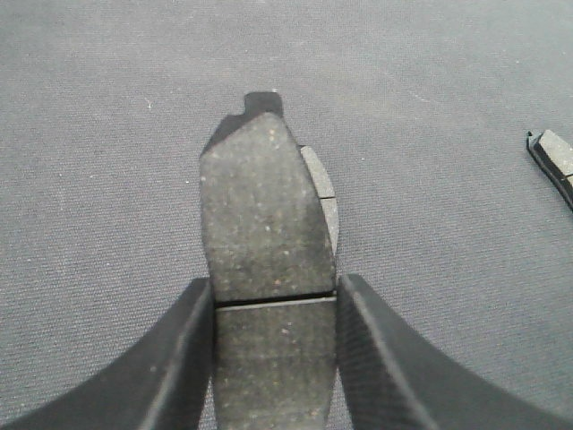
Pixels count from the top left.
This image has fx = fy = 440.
Farther one, pixel 180,387 or pixel 520,345? Use a full sentence.
Out of pixel 180,387 and pixel 520,345, the one further from the camera is pixel 520,345.
Farther one, pixel 354,59 or pixel 171,344? Use a full sentence.
Out of pixel 354,59 and pixel 171,344, the one further from the camera is pixel 354,59.
Farther one, pixel 389,75 or pixel 166,402? Use a full sentence.
Out of pixel 389,75 and pixel 166,402, the one further from the camera is pixel 389,75.
What's the depth of pixel 13,90 in this frame? Use inches. Use a full sentence.
Pixel 13,90 lies at roughly 14.0 inches from the camera.
how far apart pixel 171,344 and pixel 520,345
Use inches. Tell me briefly.
Straight-line distance, pixel 171,344 to pixel 520,345: 12.3 inches.
